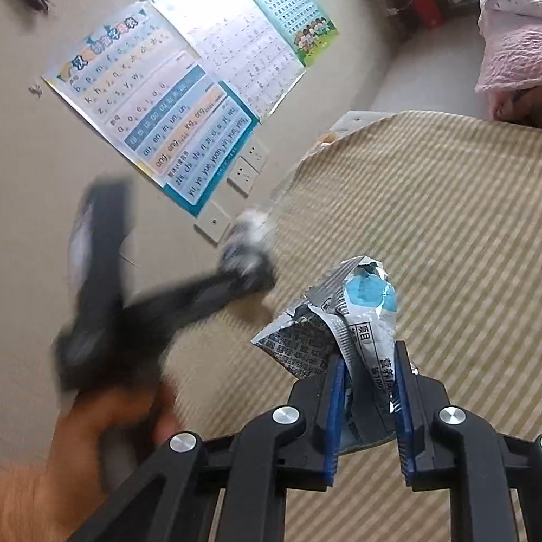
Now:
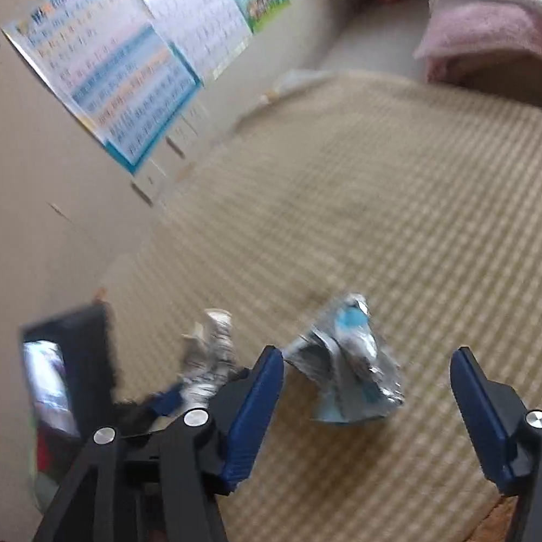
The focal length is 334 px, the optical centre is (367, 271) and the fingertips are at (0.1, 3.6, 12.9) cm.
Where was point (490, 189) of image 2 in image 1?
out of view
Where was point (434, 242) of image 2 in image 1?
[515, 314]
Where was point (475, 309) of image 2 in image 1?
out of view
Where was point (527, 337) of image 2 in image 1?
out of view
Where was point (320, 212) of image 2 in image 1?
[392, 277]
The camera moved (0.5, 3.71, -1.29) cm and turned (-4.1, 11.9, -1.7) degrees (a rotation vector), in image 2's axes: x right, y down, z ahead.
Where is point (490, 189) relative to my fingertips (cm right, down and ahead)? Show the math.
In image 1: out of view, so can't triangulate
Depth ≈ 24.5 cm
Right of the camera ≈ 9.7 cm
Down from the camera ≈ -6.4 cm
From the fingertips = (right, down, depth) - fingertips = (9.7, -6.4, 24.5) - (0.1, 3.6, 12.9) = (9.6, -10.0, 11.6) cm
Would the fingertips close on that exact spot? no
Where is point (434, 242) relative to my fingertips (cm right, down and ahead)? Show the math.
In image 1: (515, 314)
Lens distortion: too large to triangulate
Depth ≈ 24.1 cm
Right of the camera ≈ 5.0 cm
Down from the camera ≈ -2.1 cm
From the fingertips = (right, down, depth) - fingertips = (5.0, -2.1, 24.1) - (0.1, 3.6, 12.9) = (4.9, -5.7, 11.2) cm
Would the fingertips close on that exact spot? no
